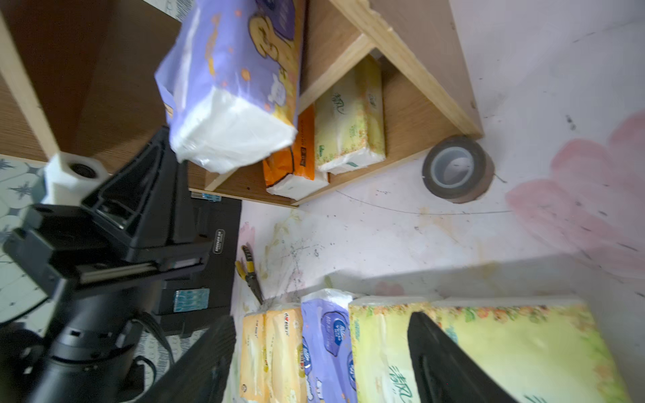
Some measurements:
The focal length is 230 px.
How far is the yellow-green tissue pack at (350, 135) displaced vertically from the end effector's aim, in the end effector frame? 0.029 m up
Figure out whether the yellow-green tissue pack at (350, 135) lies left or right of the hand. Right
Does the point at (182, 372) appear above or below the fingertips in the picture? Below
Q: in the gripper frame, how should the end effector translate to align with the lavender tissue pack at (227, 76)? 0.046 m left; 0.088 m up
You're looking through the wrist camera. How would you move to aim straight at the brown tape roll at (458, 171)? 0.129 m right; 0.013 m up
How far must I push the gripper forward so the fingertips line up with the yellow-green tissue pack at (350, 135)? 0.210 m
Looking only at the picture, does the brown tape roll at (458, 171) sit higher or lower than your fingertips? Higher
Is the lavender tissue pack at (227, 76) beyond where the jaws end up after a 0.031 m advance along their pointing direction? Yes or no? Yes
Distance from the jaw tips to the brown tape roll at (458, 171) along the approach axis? 0.139 m
